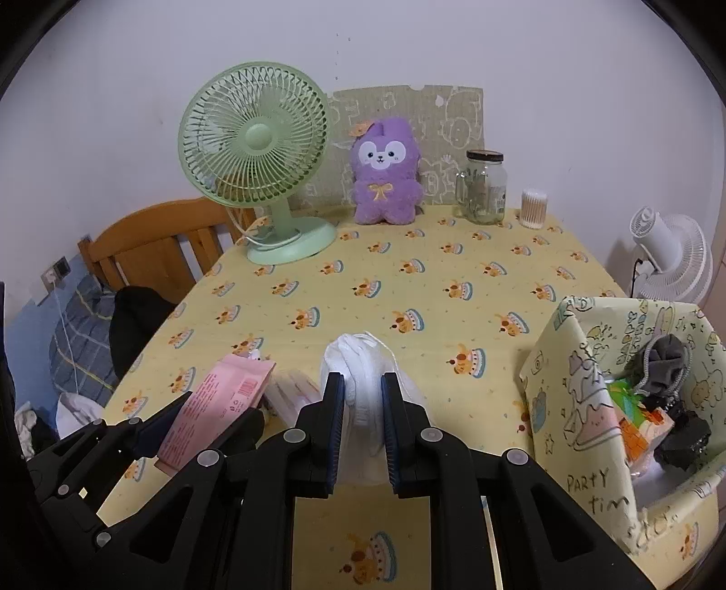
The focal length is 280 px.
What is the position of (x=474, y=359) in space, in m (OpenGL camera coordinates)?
(0.107, -0.045, -0.245)

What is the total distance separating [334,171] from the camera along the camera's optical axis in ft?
1.860

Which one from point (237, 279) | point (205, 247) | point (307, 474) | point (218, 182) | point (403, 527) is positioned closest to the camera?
point (307, 474)

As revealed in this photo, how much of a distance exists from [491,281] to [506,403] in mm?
183

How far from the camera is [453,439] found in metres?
0.075

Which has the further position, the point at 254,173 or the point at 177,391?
the point at 254,173

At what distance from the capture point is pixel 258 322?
1.077 feet

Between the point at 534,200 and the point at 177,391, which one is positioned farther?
the point at 534,200

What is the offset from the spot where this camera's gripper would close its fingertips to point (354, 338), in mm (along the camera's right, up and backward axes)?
(-4, 23, -5)

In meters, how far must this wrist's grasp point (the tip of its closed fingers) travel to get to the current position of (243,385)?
0.069

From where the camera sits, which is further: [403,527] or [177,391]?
[177,391]

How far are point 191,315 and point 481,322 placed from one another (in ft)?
1.270

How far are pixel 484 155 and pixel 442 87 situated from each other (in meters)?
0.187

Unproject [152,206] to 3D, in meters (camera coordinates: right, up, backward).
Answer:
(-0.629, 0.315, -0.626)

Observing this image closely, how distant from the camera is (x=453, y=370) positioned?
0.785 feet

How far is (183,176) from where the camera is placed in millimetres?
577

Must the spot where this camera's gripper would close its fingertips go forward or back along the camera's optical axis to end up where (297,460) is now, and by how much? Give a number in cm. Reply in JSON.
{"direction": "back", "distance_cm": 5.8}

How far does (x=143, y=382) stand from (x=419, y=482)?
0.348 meters

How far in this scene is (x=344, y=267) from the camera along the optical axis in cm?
40.3

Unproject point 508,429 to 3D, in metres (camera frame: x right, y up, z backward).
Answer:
(0.116, -0.093, -0.184)

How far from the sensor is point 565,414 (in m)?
0.121

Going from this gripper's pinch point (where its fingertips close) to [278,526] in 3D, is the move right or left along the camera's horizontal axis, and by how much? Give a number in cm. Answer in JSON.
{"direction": "left", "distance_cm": 1.9}

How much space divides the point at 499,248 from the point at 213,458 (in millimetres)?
457

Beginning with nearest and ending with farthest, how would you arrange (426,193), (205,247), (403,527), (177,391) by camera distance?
(403,527), (177,391), (426,193), (205,247)

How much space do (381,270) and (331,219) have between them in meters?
0.243

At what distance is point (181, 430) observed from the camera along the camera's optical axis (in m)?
0.114

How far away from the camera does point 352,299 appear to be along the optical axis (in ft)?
1.116
